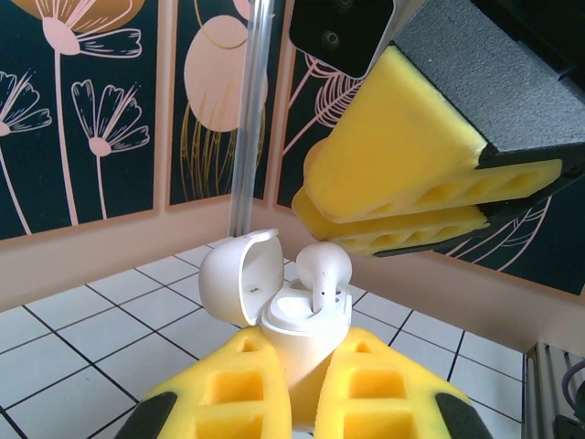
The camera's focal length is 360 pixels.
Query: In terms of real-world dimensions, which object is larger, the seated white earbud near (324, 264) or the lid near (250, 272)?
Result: lid
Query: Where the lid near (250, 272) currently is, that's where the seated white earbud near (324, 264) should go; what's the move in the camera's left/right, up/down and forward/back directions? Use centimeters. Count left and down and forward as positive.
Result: (+1.9, +0.2, -0.3)
